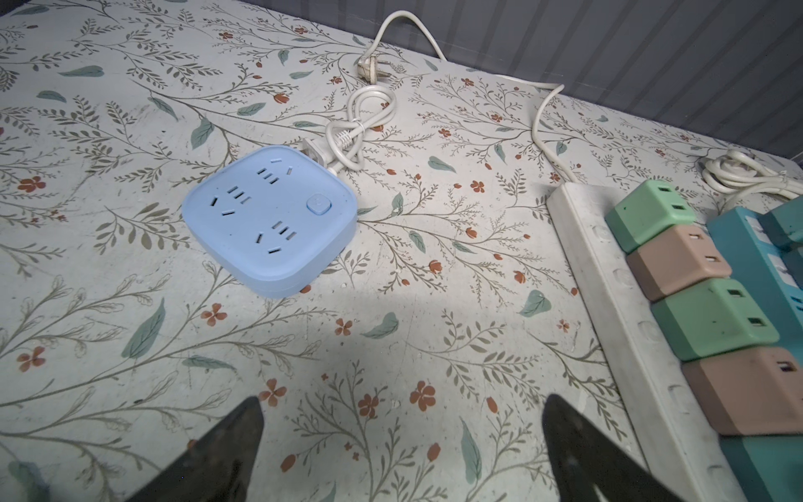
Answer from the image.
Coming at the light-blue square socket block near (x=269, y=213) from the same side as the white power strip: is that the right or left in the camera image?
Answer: right
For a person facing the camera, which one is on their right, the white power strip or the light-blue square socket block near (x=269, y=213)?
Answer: the light-blue square socket block
